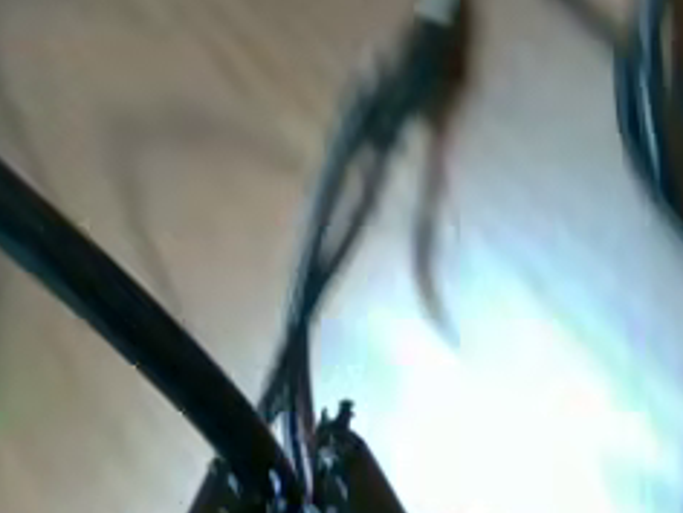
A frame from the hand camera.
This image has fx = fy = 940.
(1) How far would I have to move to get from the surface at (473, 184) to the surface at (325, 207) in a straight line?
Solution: Approximately 4.2cm.
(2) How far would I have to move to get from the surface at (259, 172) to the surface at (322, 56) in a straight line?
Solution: Approximately 3.7cm.
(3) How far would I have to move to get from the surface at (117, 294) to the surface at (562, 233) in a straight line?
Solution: Approximately 15.9cm.
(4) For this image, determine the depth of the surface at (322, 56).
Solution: Approximately 25.0cm.
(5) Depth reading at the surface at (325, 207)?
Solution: Approximately 25.1cm.
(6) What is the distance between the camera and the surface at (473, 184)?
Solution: Approximately 23.2cm.
